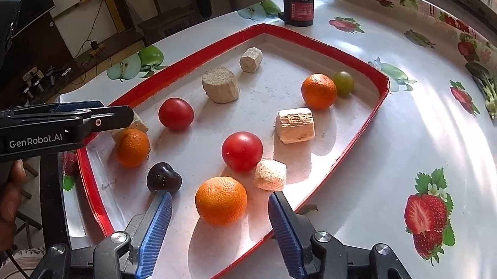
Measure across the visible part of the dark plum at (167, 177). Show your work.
Real size ~ 2.8 cm
Edges: (146, 177), (181, 177)
Apparent size = 181 - 146 = 35 px
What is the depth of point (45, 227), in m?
0.17
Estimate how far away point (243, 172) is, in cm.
17.6
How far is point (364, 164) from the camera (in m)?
0.16
